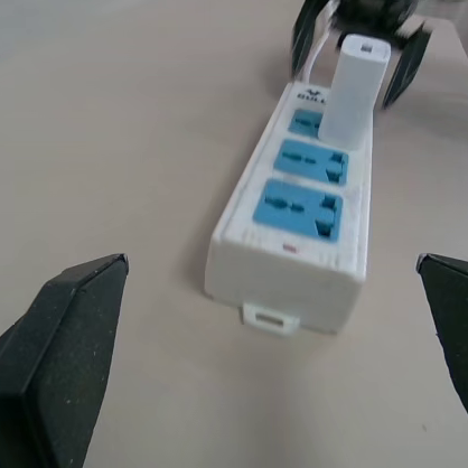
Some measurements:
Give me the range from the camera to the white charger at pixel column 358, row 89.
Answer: 20.3 cm
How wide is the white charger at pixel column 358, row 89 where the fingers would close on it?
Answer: 2.2 cm
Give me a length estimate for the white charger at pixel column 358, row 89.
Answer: 5.3 cm
